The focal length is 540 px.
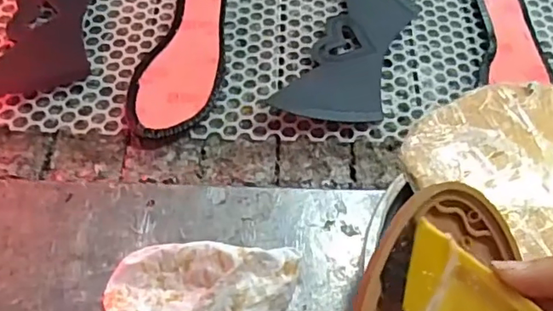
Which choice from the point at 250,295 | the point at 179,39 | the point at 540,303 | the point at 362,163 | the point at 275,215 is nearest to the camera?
the point at 540,303

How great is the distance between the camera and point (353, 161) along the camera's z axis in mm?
480

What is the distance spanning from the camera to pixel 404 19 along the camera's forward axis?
561 millimetres

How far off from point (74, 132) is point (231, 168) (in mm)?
142

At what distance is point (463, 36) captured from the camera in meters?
0.55

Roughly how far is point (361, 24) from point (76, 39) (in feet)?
0.92

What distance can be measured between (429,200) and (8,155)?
1.244 feet

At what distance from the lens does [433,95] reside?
511mm

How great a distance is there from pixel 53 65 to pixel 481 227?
1.384 feet

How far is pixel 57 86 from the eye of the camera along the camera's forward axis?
0.50m

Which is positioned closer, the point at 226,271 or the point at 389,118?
the point at 226,271

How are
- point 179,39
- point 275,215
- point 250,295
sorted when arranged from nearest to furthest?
point 250,295, point 275,215, point 179,39

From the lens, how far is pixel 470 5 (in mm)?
575

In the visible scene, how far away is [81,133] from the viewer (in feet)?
1.58

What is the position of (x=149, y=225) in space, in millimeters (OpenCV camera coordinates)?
(-96, 53, 415)

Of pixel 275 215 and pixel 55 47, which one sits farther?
pixel 55 47

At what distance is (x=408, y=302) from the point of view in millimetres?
207

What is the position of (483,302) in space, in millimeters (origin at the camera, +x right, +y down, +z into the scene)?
(76, 54, 200)

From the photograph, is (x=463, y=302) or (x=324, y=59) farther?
(x=324, y=59)

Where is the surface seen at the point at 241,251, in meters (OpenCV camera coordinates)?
(-0.024, 0.065, 0.375)

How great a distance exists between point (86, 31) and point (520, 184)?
0.42 metres

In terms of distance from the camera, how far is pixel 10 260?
395 millimetres

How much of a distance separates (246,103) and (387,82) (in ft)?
0.45
